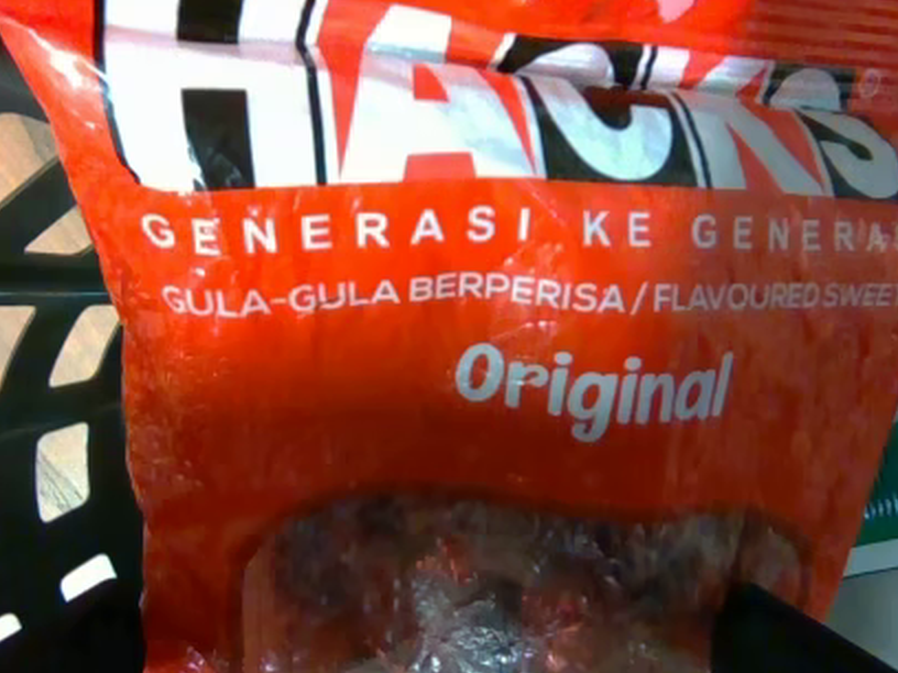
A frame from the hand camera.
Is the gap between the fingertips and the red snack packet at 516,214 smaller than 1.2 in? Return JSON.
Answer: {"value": false}
